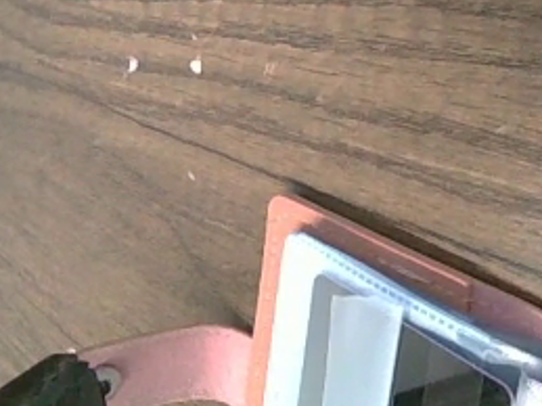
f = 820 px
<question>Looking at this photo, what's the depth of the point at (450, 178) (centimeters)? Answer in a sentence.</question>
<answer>It's about 15.9 centimeters away.</answer>
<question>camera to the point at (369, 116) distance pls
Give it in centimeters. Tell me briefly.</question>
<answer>17.4 centimeters.</answer>
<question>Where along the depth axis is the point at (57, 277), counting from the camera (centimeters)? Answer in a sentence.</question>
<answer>The depth is 30.2 centimeters.</answer>
